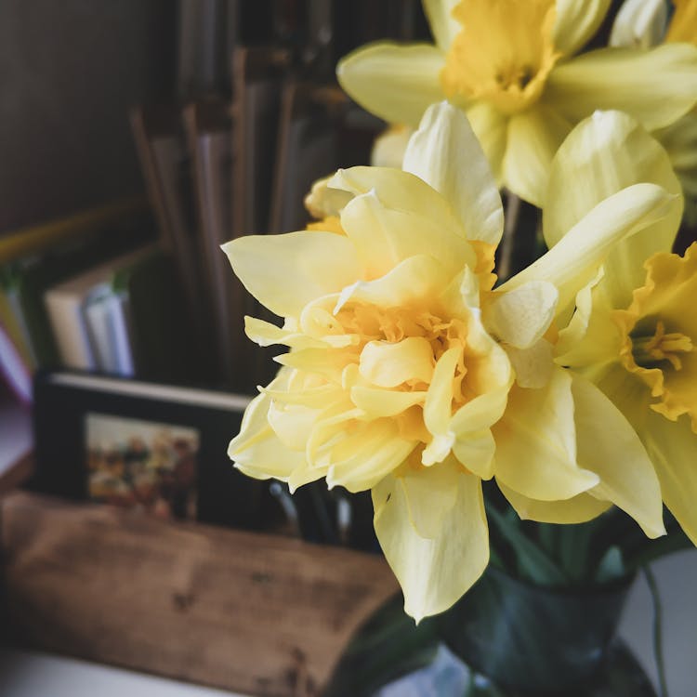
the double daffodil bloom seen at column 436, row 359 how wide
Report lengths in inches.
In reality, the double daffodil bloom seen at column 436, row 359 is 3.6in wide.
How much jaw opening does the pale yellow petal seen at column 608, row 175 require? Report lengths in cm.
To fit around the pale yellow petal seen at column 608, row 175, the fingers should spread 3.1cm.
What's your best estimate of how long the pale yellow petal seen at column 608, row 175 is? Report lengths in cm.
End to end, the pale yellow petal seen at column 608, row 175 spans about 4.4cm.
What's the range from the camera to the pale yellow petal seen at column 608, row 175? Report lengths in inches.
In this image, the depth of the pale yellow petal seen at column 608, row 175 is roughly 10.4in.
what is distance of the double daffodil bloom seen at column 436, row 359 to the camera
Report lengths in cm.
Along the camera's viewing axis, the double daffodil bloom seen at column 436, row 359 is 25.2cm out.
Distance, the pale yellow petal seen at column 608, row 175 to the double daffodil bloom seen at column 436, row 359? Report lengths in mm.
The vector from the pale yellow petal seen at column 608, row 175 to the double daffodil bloom seen at column 436, row 359 has a length of 60mm.
